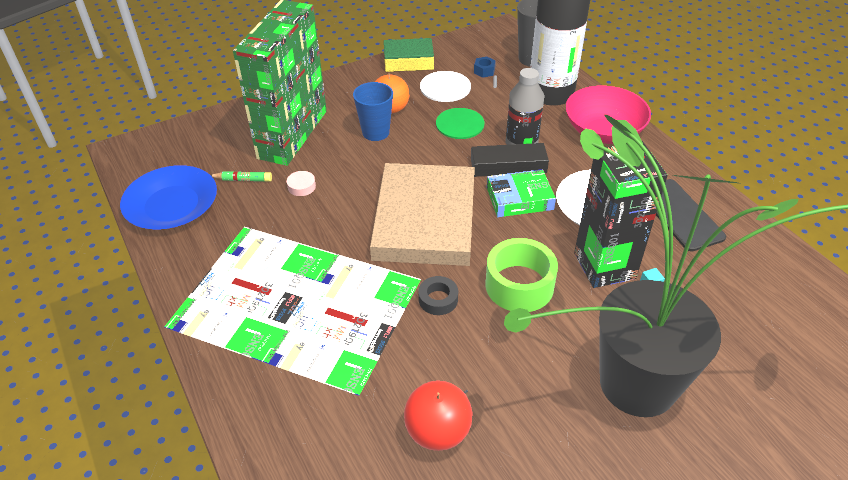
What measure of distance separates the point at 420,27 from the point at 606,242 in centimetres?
215.6

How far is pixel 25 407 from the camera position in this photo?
1.758m

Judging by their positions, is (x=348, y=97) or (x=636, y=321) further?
(x=348, y=97)

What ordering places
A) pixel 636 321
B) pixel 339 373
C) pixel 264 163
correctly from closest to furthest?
pixel 636 321 < pixel 339 373 < pixel 264 163

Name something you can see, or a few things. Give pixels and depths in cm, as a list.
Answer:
- sponge (408, 54): 142.2 cm
- plate (168, 197): 119.1 cm

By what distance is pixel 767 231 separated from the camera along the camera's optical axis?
3.712ft

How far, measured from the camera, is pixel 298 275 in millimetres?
1077

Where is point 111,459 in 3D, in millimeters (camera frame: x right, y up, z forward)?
(-706, -496, 1663)

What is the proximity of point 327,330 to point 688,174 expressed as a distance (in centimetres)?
65.5

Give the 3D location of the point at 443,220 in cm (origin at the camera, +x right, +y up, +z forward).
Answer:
(2.9, 2.9, 110.9)

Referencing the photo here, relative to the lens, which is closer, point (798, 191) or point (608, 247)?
point (608, 247)

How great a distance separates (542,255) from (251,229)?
44.9 centimetres

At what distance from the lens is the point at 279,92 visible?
1159mm

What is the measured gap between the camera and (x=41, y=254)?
2.105 meters

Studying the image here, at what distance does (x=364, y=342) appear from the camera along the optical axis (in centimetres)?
99.3

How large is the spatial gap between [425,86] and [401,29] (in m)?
1.638

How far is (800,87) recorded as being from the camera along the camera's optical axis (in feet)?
8.664

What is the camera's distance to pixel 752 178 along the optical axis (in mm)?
2304
